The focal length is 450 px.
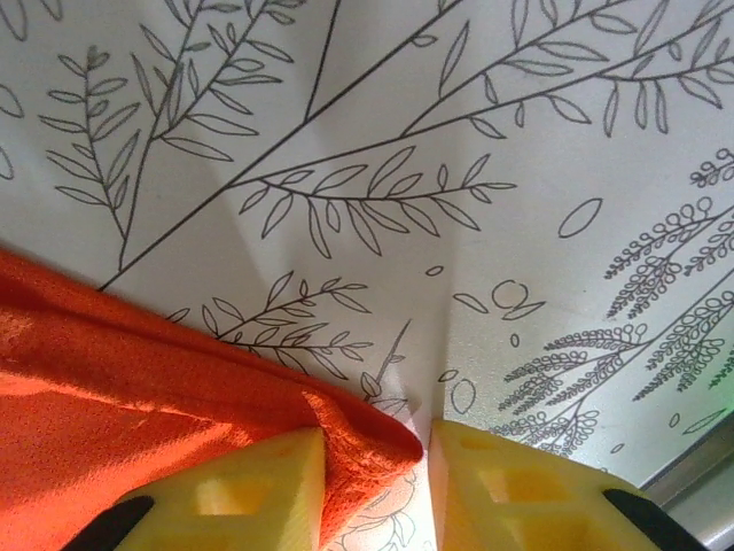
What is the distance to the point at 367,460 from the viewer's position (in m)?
0.088

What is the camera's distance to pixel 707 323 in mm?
79

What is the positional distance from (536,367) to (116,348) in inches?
2.98

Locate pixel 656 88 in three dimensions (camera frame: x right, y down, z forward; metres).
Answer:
(0.039, -0.026, 0.061)

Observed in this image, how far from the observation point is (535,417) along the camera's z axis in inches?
3.51

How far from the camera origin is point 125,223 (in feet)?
0.229

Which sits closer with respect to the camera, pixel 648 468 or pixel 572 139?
pixel 572 139

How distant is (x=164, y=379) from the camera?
3.16 inches

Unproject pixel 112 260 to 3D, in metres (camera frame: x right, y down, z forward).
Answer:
(-0.042, -0.002, 0.073)

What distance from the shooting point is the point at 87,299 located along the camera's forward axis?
0.075 m

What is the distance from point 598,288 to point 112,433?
3.71 inches

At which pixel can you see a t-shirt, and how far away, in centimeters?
(139, 367), 7.9 centimeters

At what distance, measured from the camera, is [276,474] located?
0.070 metres

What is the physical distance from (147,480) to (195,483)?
0.032 metres

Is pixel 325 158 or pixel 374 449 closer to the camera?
pixel 325 158

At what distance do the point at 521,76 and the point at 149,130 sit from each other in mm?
52

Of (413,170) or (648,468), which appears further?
(648,468)

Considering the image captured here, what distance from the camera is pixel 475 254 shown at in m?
0.072
